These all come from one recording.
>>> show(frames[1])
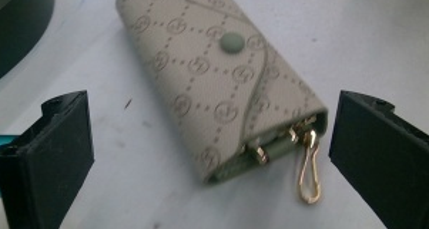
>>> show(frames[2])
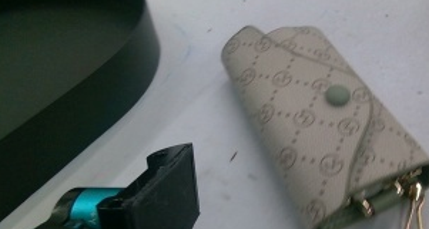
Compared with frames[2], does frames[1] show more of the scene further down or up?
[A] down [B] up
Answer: A
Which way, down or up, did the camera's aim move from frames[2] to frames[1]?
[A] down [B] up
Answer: A
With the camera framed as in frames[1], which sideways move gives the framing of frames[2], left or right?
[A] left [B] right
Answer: A
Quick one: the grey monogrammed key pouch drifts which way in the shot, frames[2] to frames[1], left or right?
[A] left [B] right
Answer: A
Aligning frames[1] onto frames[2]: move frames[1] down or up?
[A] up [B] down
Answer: B
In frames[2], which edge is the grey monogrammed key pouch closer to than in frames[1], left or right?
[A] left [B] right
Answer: B
